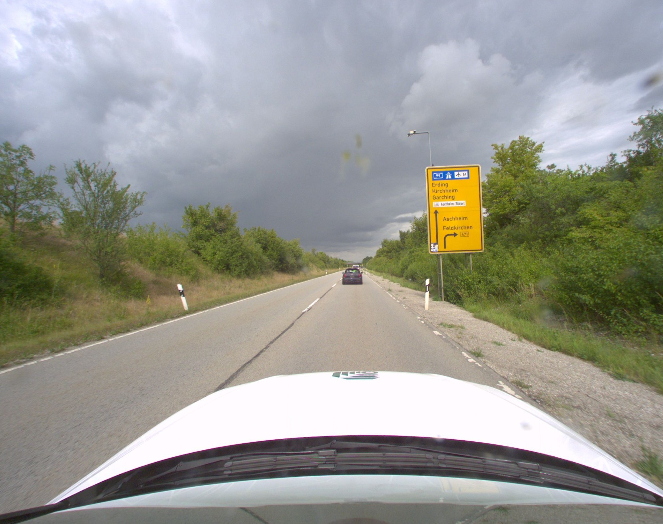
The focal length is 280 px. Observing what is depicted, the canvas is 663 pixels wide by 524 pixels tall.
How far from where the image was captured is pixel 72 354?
5.41 metres

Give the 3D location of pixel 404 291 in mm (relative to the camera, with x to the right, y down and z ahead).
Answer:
(4832, 1889, 17939)

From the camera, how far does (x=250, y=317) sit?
29.0ft

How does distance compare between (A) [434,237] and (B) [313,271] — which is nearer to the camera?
(A) [434,237]

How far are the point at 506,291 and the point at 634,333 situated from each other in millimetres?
5127

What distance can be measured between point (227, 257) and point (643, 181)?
24.7 m

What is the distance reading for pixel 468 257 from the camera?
46.7ft

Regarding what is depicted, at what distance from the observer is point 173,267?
17.2 metres

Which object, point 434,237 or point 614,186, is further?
point 434,237

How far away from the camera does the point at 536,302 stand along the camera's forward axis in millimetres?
8059

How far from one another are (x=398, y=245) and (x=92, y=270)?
45.2 m

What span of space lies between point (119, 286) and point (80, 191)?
12.8ft

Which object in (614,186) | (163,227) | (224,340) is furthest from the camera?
(163,227)

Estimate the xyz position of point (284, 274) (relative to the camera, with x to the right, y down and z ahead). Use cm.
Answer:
(-630, 172, 3894)

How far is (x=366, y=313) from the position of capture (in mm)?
8941

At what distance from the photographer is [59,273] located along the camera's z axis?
11.4 meters

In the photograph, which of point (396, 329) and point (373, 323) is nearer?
point (396, 329)

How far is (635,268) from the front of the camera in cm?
507

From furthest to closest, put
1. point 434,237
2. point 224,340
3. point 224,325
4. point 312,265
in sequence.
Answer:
point 312,265 > point 434,237 > point 224,325 > point 224,340

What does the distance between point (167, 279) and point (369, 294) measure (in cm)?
1134

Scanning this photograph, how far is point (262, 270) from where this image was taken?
102 ft

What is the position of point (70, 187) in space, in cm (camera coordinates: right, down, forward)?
(-1009, -287, 1172)

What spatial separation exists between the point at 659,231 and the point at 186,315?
12.6 m
